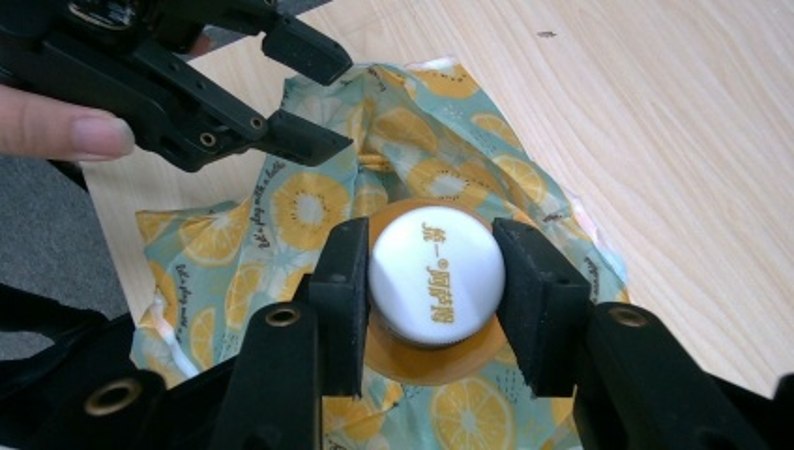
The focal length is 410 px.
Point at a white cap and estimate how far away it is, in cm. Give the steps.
Location: (437, 265)
Edge pixels: (437, 207), (437, 344)
Apparent size = 344 - 207 = 137 px
Actual size: about 3.1 cm
Depth = focal length * actual size / apparent size = 410 * 3.1 / 137 = 9.3 cm
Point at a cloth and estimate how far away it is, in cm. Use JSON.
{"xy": [233, 252], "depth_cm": 22.1}
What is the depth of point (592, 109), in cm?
31.8
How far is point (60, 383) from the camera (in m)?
0.36
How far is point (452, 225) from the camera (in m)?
0.09
